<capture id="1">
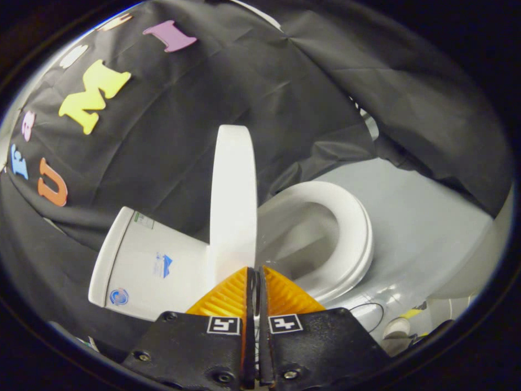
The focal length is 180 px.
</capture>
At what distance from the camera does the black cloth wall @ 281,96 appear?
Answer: About 747 mm
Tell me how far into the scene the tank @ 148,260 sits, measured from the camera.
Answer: About 369 mm
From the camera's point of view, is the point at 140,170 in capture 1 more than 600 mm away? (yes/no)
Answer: Yes
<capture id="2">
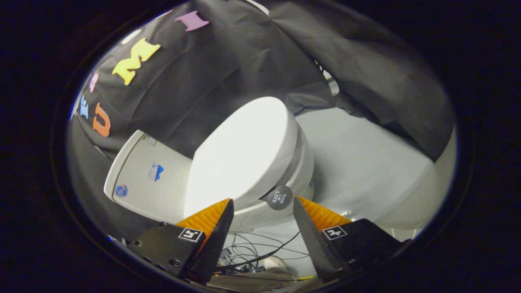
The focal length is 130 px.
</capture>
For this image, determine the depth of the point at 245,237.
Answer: About 520 mm
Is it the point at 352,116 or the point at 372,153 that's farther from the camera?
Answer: The point at 352,116
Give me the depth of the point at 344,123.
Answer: About 661 mm
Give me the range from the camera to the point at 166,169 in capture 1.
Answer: About 826 mm
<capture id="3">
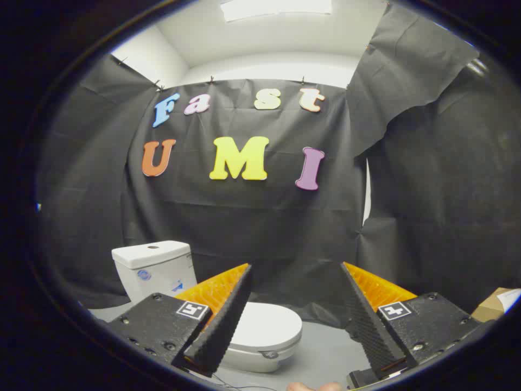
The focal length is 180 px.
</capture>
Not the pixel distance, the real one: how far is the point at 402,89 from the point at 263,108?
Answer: About 953 mm
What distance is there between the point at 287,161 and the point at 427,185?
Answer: About 847 mm
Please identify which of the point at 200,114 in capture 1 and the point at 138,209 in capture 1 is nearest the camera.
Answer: The point at 200,114 in capture 1
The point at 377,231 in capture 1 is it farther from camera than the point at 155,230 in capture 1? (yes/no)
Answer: Yes
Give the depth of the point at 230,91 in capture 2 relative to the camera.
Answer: About 833 mm
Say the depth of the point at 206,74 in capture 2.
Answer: About 676 mm
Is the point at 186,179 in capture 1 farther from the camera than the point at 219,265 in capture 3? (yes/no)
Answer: No
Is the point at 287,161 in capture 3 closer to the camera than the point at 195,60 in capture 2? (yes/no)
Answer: No
